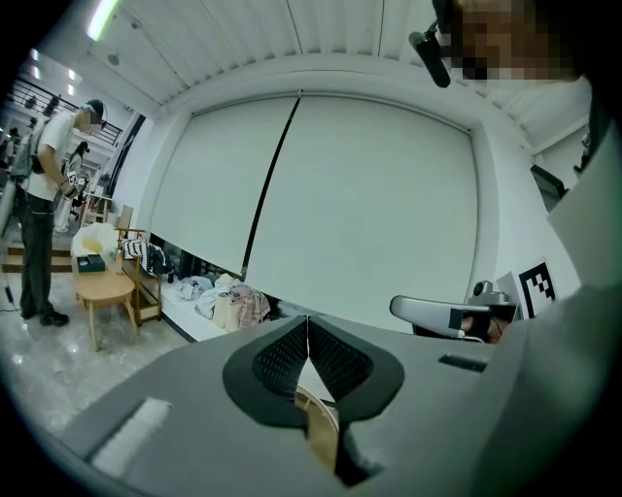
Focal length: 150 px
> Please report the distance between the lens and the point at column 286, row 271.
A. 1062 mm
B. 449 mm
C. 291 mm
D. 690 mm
A. 1062 mm
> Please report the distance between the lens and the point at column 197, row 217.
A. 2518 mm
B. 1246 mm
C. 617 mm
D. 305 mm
B. 1246 mm
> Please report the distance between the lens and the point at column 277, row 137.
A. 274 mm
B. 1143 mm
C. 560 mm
B. 1143 mm
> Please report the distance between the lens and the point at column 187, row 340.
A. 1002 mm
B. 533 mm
A. 1002 mm
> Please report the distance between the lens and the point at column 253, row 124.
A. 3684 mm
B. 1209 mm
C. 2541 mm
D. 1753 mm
B. 1209 mm
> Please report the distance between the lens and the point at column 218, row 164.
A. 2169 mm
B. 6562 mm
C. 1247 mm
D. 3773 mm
C. 1247 mm
